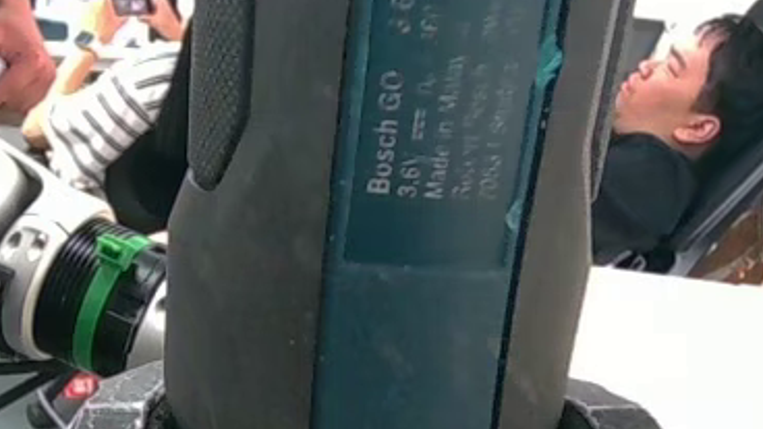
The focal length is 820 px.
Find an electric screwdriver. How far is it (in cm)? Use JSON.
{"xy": [378, 260], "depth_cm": 6.3}
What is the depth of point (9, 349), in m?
0.316
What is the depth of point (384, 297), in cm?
6.4
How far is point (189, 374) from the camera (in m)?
0.073
